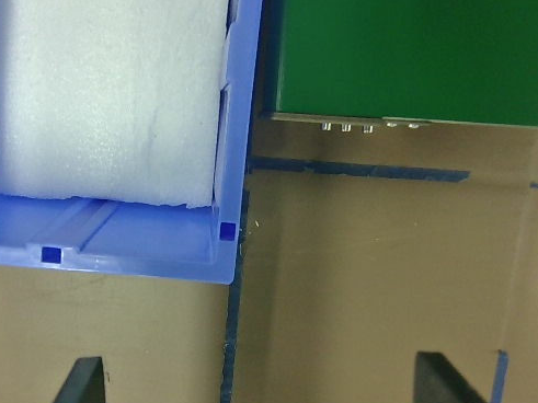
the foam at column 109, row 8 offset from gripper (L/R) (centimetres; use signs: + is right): -9.0
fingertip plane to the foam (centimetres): 22.0
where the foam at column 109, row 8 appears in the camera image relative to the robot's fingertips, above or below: above
